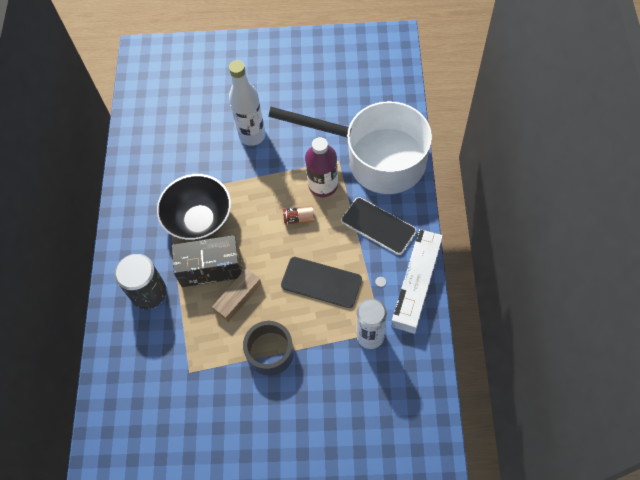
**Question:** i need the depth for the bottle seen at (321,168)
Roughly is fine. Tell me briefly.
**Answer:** Around 143 cm.

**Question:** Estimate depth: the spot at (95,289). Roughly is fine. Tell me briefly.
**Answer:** Approximately 147 cm.

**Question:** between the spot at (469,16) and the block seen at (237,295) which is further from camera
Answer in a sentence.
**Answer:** The spot at (469,16) is more distant.

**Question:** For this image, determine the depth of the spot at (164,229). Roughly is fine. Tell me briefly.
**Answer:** About 152 cm from the camera.

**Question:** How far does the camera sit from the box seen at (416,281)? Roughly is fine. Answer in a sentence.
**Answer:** It's roughly 140 cm from the lens.

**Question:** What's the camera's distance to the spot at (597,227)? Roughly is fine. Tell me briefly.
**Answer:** Depth: 109 cm.

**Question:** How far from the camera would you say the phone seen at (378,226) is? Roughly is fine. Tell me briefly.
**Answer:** 149 cm or so.

